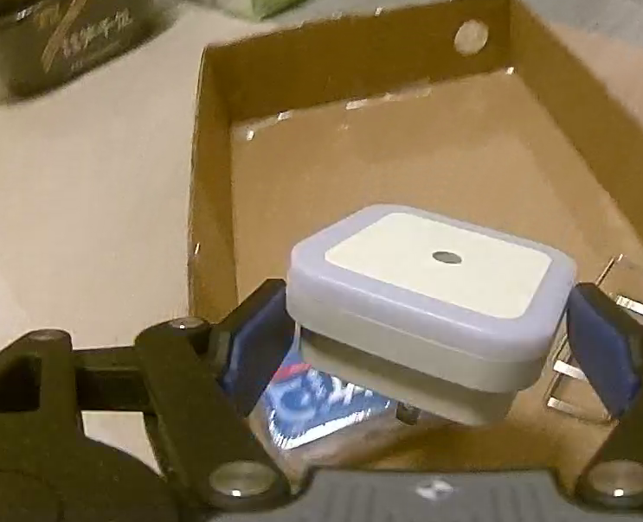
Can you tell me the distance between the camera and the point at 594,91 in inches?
12.42

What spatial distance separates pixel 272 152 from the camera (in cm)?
40.7

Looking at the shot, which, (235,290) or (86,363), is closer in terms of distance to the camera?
(86,363)

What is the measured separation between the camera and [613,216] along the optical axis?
315 millimetres

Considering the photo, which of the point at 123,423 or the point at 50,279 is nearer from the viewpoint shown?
the point at 123,423

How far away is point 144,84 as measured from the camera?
20.29 inches

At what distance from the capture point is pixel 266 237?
354mm

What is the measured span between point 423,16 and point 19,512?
1.306 feet

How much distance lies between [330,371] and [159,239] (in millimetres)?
251

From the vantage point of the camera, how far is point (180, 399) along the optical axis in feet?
0.28

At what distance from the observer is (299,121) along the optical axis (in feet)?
1.40

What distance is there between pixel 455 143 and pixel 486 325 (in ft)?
0.91

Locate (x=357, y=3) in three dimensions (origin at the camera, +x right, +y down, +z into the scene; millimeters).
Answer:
(29, -234, 557)

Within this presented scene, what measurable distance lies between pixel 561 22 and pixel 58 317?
1.414 ft

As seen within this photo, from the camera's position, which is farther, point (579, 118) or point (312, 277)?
point (579, 118)

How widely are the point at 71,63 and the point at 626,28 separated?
19.04 inches

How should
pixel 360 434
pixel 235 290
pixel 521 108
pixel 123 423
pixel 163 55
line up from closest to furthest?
pixel 360 434
pixel 123 423
pixel 235 290
pixel 521 108
pixel 163 55

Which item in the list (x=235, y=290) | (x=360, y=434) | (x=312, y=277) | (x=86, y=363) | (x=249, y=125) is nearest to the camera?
(x=86, y=363)

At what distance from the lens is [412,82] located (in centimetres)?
42.8

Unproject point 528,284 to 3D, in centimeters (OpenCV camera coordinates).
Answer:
(4.5, 0.6, 13.8)

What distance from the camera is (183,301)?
34.0 centimetres

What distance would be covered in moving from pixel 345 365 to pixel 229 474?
7.9cm

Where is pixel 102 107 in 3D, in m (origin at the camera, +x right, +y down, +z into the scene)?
(-0.184, -0.118, 0.504)
